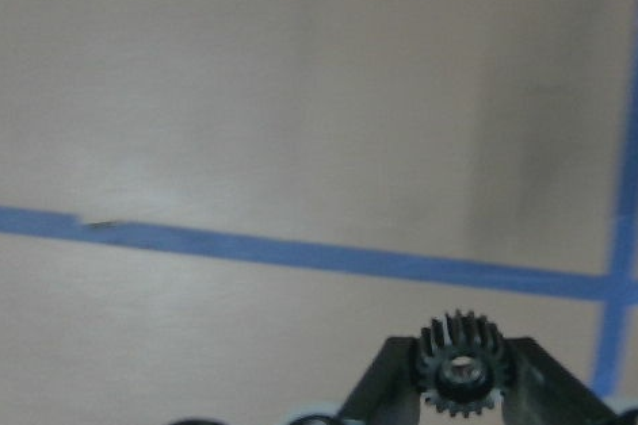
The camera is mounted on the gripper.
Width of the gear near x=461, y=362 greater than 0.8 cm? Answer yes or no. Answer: yes
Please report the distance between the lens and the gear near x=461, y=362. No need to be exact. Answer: Roughly 0.14 m from the viewpoint.
